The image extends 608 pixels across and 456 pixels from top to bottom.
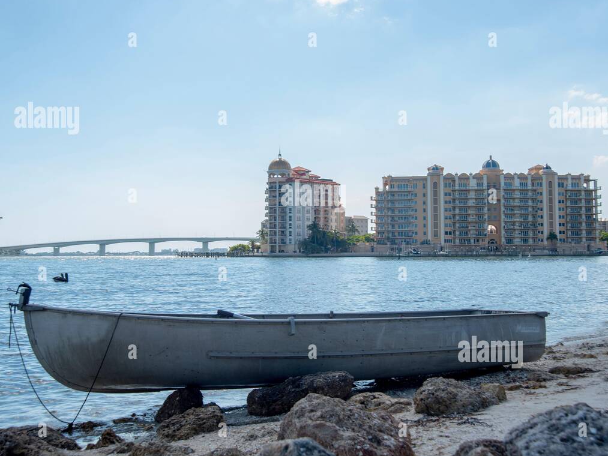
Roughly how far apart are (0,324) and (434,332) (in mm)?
20238

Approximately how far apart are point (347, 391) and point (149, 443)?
13.4ft

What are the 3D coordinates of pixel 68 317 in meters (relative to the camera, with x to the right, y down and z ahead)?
(-4.24, 1.60, 9.86)

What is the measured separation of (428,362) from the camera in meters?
11.6

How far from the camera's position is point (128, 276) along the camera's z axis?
70.2 meters

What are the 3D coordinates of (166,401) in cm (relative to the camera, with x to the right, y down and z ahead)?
(-257, 326, 1025)

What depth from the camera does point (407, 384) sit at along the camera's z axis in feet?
39.1

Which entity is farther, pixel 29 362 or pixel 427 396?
pixel 29 362

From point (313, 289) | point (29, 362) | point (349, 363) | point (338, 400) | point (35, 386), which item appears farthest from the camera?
point (313, 289)

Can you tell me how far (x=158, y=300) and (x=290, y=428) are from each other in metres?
31.8

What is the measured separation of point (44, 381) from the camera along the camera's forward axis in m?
13.6

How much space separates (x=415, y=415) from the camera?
8874mm

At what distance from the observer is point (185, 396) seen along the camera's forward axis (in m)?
10.2

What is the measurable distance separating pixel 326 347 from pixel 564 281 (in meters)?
48.8

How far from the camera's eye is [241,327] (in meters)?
10.3

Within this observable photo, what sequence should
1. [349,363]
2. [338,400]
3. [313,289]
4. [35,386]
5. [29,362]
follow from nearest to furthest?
1. [338,400]
2. [349,363]
3. [35,386]
4. [29,362]
5. [313,289]

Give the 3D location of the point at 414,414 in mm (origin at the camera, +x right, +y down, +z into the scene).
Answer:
(1827, 3081, 8968)

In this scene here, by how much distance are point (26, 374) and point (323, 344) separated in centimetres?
827

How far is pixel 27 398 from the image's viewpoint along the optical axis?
12.2 metres

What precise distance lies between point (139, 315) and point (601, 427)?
7.74 m

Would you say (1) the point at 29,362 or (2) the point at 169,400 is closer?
(2) the point at 169,400

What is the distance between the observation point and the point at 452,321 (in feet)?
38.3

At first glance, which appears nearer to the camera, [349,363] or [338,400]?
[338,400]
